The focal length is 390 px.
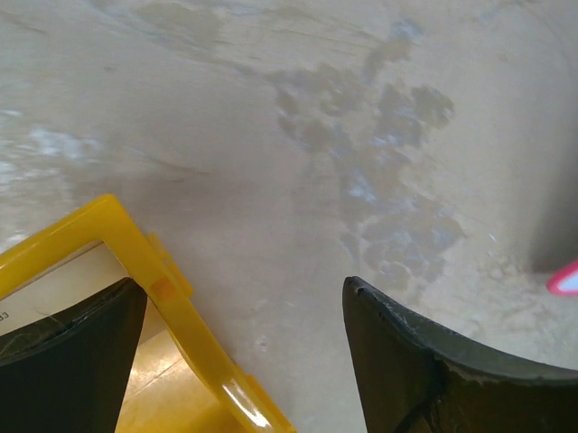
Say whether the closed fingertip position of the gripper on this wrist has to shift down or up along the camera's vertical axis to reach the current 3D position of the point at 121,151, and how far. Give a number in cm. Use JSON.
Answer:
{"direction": "up", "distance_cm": 5.8}

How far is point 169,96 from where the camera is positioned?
189 mm

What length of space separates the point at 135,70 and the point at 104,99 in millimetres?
20

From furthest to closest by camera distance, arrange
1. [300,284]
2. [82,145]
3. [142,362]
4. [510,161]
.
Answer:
[510,161], [300,284], [142,362], [82,145]

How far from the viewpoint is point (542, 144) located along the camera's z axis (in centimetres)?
30.3

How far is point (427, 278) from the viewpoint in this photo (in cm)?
27.1

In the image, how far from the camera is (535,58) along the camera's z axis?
29.0 centimetres

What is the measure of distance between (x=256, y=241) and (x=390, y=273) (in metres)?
0.10

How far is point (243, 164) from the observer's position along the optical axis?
0.683 ft

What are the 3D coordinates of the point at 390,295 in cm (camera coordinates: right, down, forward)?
(6.6, 5.2, 25.9)

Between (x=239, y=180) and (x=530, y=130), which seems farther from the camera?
(x=530, y=130)

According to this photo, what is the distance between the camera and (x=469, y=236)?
0.28m

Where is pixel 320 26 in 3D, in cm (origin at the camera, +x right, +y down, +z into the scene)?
(1.7, -10.6, 21.8)

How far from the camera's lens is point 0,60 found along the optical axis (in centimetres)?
15.8

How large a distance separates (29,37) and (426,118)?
0.22 m

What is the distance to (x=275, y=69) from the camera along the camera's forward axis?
21.0cm

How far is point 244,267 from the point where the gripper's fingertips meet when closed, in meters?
0.07

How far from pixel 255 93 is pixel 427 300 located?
0.18 m

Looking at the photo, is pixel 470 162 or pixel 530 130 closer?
pixel 470 162

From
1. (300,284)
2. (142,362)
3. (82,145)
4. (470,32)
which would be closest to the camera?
(82,145)

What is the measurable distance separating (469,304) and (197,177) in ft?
0.72

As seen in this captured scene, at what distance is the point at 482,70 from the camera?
0.889 ft

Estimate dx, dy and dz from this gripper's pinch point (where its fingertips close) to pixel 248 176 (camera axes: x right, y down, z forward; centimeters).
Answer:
(-0.4, -4.8, 6.3)

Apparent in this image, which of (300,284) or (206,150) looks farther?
(300,284)

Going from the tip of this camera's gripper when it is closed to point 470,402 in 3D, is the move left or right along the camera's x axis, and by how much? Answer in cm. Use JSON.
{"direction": "right", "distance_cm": 4.6}

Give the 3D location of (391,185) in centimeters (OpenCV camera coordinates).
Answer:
(6.4, -2.0, 25.0)

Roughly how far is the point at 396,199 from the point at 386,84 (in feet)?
0.23
